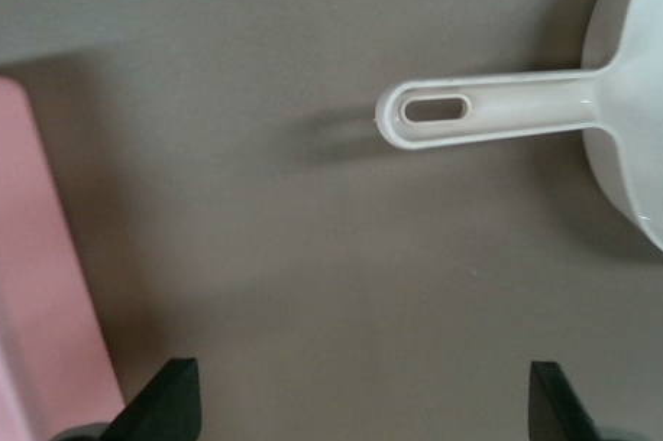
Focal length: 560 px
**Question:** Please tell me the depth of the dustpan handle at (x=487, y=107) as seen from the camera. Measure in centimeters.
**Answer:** 26.5 cm.

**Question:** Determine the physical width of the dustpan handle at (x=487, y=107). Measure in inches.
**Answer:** 1.2 in.

